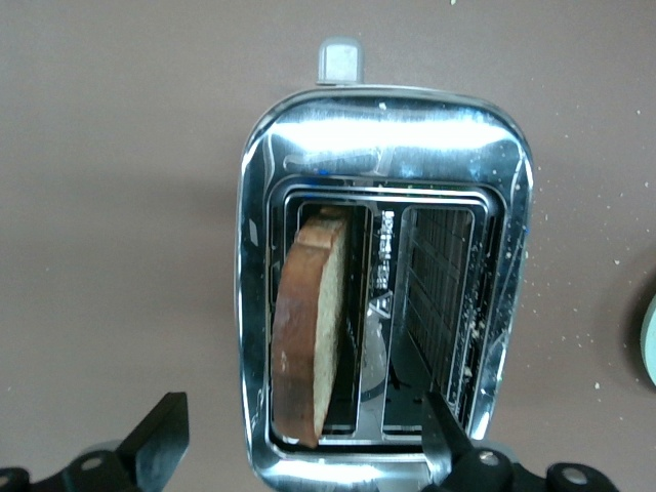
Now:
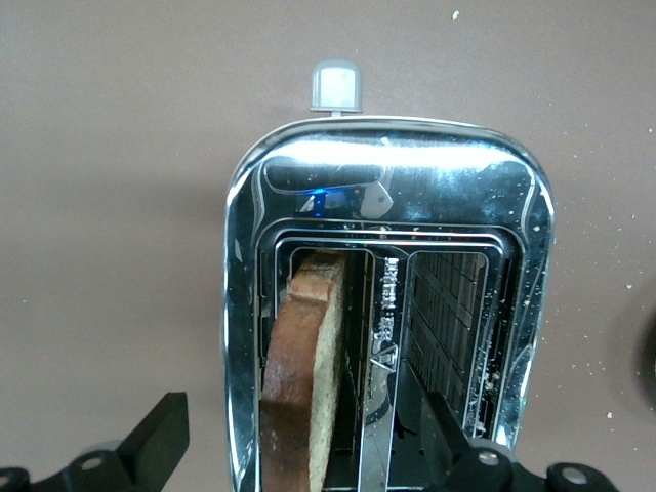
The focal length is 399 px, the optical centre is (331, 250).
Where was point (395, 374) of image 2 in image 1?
[390, 321]
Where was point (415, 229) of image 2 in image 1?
[409, 186]
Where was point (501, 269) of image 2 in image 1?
[486, 225]
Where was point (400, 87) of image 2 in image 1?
[400, 69]
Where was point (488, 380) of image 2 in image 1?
[474, 328]
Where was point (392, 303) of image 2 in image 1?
[388, 254]
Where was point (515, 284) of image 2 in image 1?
[498, 239]
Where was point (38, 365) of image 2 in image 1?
[59, 330]
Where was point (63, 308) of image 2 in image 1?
[82, 276]
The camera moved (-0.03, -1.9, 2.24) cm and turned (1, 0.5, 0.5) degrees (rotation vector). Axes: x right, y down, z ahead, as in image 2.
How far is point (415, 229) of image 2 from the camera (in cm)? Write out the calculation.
Same point in image 1: (409, 186)
Lens distortion: small
With the camera's turn undone = (409, 186) rotated by (-1, -0.5, -0.5) degrees = (405, 193)
Disparity in y = 193 - 229 = -36 px
Pixels from centre = 193 - 250 = -57 px
Depth = (focal length × move down - pixels from centre × move ahead) / disparity = (399 × (-1.9) - (-57) × 2.24) / (-36) = (-758.1 - (-127.68)) / (-36) = -630.42 / (-36) = 17.5 cm
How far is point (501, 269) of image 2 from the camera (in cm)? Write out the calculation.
Same point in image 1: (486, 225)
Lens distortion: small
With the camera's turn undone = (486, 225) rotated by (-1, -0.5, -0.5) degrees = (482, 231)
Disparity in y = 231 - 269 = -38 px
Pixels from centre = 231 - 250 = -19 px
Depth = (focal length × move down - pixels from centre × move ahead) / disparity = (399 × (-1.9) - (-19) × 2.24) / (-38) = (-758.1 - (-42.56)) / (-38) = -715.54 / (-38) = 18.8 cm
